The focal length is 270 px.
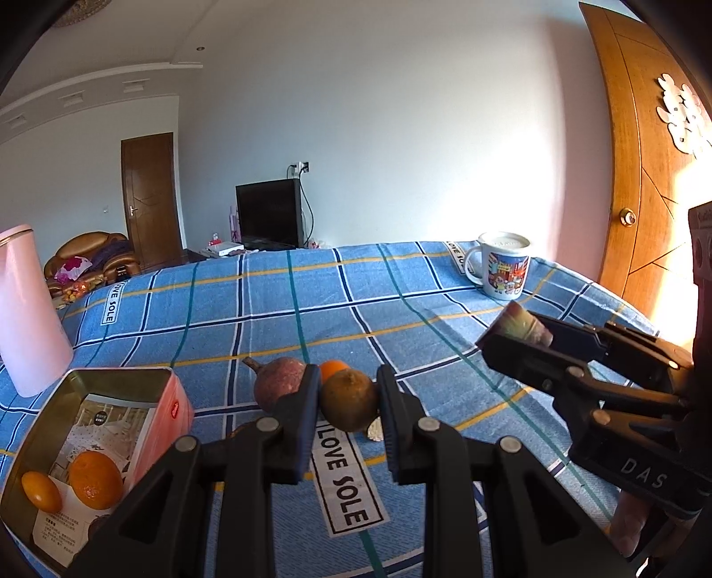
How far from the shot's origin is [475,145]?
912 millimetres

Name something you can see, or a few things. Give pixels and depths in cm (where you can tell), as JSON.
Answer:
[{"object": "wooden door", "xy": [645, 177]}, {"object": "brown round fruit", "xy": [349, 405], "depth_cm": 10.0}, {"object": "pink tin box", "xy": [95, 444]}, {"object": "small orange", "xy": [334, 370]}, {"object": "stem", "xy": [252, 364], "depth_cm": 20.5}]

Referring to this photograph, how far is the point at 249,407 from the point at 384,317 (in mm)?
204

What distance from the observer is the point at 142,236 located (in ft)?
10.362

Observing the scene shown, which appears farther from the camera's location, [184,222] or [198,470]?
[184,222]

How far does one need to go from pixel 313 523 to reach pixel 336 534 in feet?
0.049

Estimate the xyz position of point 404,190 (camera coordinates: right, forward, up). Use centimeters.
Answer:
(27.5, 123.1, 56.0)

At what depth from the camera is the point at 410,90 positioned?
97.3cm

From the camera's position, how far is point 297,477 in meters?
0.065

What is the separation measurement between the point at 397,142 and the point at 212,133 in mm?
2315

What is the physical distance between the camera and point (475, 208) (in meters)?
1.037

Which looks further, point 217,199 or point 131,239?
point 131,239

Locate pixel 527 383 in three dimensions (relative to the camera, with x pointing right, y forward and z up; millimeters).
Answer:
(74, 92, -33)

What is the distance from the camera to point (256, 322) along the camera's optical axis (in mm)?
339

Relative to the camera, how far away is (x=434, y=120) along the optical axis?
0.976 metres

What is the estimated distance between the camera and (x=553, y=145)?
686 millimetres

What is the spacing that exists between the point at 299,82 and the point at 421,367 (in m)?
1.926

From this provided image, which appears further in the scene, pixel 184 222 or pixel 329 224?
pixel 184 222
